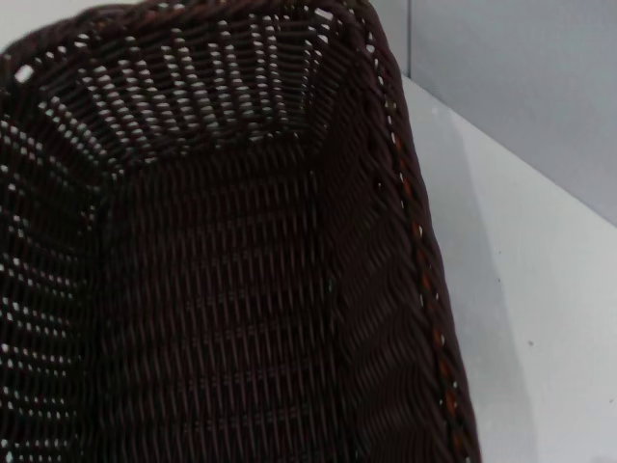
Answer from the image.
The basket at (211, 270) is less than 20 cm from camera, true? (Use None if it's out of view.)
no
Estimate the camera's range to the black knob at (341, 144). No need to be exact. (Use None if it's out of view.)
None
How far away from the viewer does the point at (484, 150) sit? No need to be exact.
approximately 39 cm
